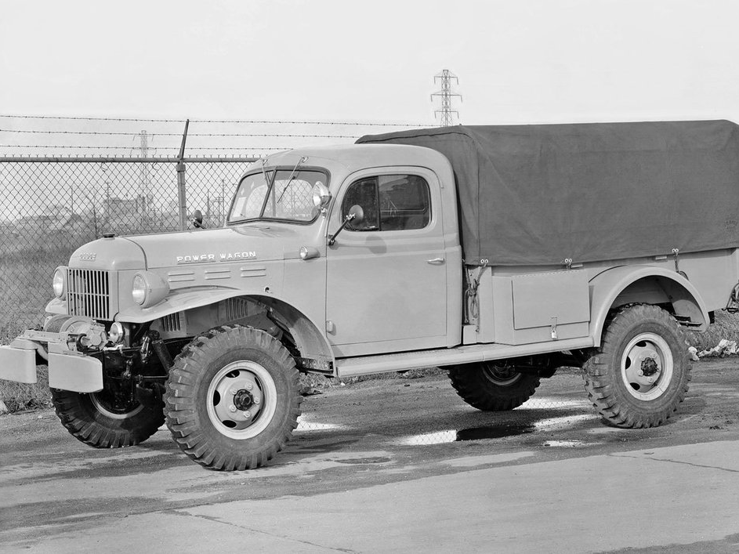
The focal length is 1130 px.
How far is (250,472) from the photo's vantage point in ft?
26.6

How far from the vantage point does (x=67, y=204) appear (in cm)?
1952

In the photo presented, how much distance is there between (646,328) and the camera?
387 inches

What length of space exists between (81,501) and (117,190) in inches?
292

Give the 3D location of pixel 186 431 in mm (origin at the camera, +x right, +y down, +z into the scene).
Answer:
(-1293, 1089, 7996)

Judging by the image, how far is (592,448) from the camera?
8779mm

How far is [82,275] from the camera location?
8701mm

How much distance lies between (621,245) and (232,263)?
11.5ft

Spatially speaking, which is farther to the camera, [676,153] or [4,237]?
[4,237]

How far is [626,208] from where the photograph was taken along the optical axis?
32.5 ft

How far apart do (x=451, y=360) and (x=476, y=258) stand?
33.7 inches

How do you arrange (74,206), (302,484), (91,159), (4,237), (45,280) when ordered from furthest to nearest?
(4,237) > (45,280) > (74,206) > (91,159) > (302,484)

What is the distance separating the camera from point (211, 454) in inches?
318

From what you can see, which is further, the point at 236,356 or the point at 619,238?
the point at 619,238

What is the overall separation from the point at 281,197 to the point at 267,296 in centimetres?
109

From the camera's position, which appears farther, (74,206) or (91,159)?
(74,206)

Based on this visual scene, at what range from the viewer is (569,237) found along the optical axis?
964cm

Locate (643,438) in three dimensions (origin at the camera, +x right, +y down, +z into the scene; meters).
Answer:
(2.23, 1.32, 9.23)

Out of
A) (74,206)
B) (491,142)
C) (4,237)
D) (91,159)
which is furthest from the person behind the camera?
(4,237)

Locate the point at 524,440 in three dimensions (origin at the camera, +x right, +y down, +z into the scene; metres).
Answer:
(1.26, 1.33, 9.17)

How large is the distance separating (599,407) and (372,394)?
120 inches

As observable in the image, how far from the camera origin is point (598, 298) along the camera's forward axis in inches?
382

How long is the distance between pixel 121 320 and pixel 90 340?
0.85 ft
